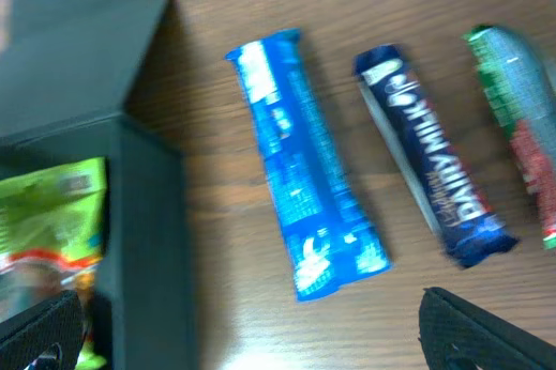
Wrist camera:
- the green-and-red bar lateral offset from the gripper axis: right by 15.5 cm
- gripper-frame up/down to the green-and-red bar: up by 2.1 cm
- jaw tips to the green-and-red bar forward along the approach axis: 11.1 cm
